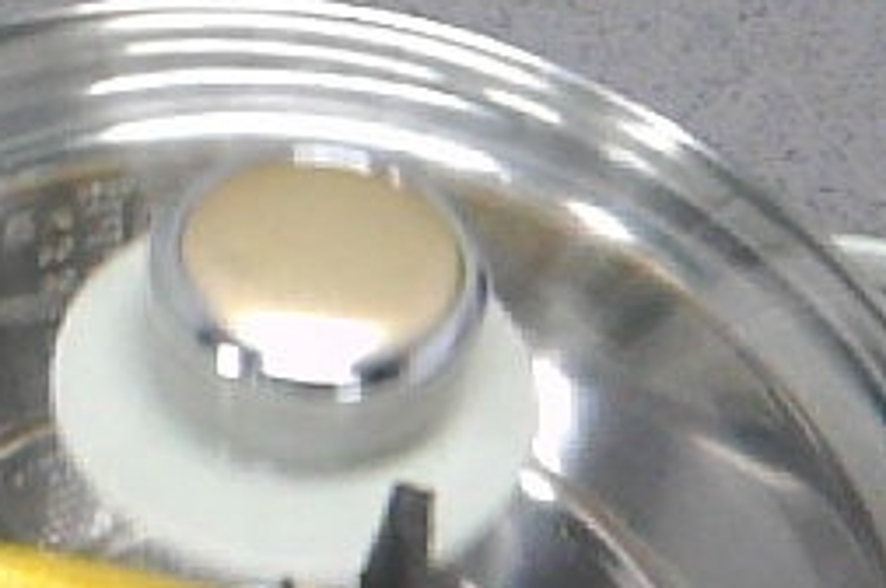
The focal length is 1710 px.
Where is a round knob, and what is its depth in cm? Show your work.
Pixel: (320, 288)
Edges: (155, 313), (481, 313)
Apparent size = 481 − 155 = 326 px
True size ≈ 4.2 cm
Distance from the camera = focal length × true size ÷ apparent size = 1710 × 4.2 ÷ 326 = 22.0 cm
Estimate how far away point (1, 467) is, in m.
0.357
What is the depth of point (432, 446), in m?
0.233
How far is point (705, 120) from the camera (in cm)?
56.1
